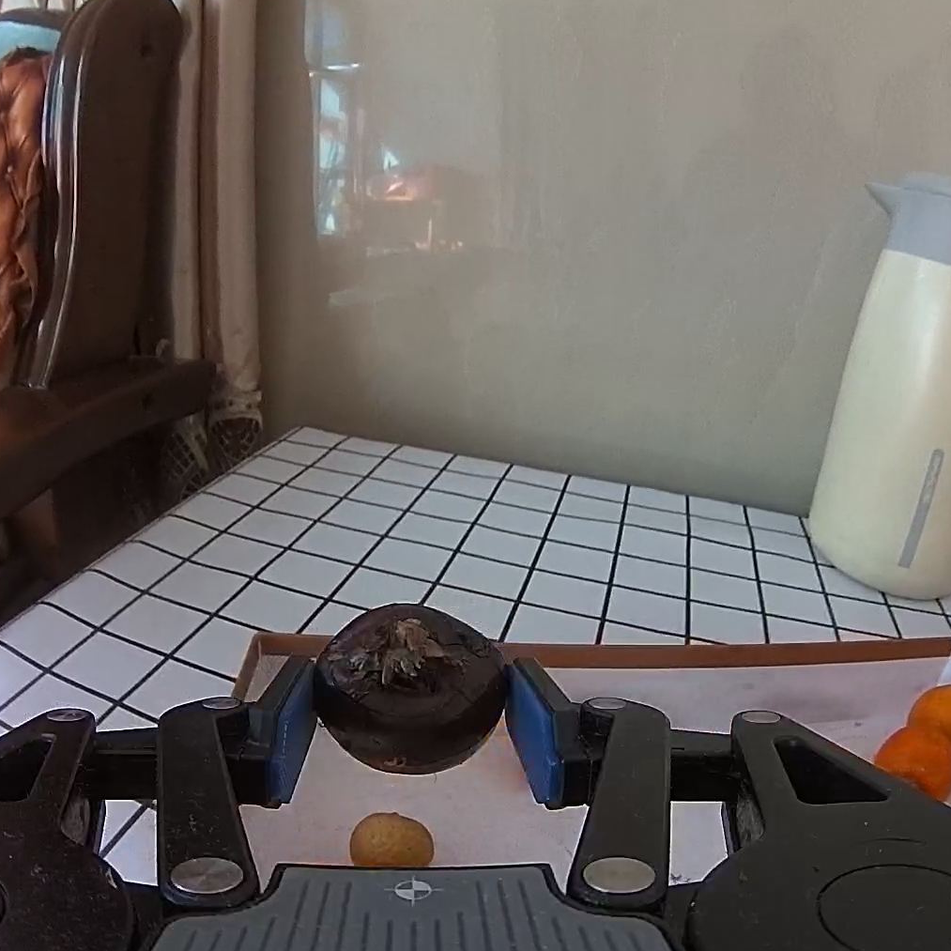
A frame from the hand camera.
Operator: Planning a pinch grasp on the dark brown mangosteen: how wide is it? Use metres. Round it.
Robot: 0.04m
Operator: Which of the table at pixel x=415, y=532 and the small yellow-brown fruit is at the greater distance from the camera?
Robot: the table
